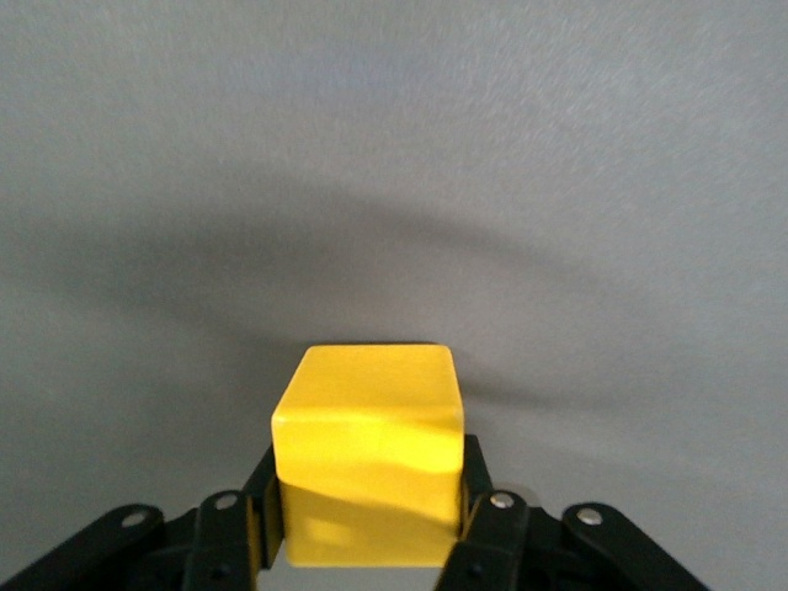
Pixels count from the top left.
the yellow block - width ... 5.0 cm
